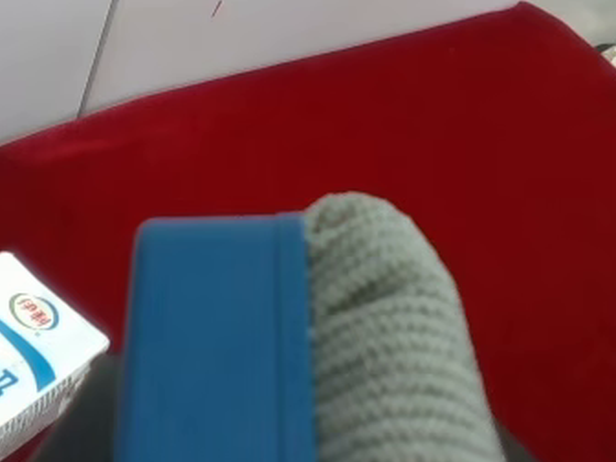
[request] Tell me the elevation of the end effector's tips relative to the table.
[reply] approx. 30.1 cm
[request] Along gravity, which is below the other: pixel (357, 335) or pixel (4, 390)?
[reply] pixel (4, 390)
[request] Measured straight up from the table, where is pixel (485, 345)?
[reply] approx. 0.0 cm
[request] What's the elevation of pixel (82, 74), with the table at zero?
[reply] approx. 2.4 cm
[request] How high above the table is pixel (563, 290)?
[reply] approx. 0.0 cm
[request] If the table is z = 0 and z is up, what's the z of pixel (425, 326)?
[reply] approx. 33.6 cm
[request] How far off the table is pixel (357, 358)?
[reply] approx. 33.4 cm
